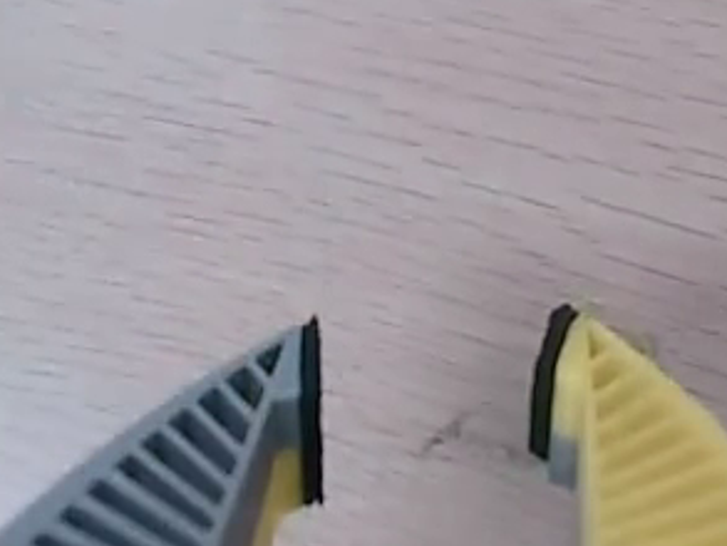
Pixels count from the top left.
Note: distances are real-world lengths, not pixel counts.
The vector from the spot at x=485, y=120 to the spot at x=23, y=8 has a length of 72 mm.
Comparing the spot at x=212, y=510 with the spot at x=482, y=336, the object at greater depth is the spot at x=482, y=336.
Weighing the spot at x=23, y=8 against the spot at x=122, y=457 for camera distance, the nearer is the spot at x=122, y=457.
The distance between the lens and the spot at x=256, y=157 is 168 mm.
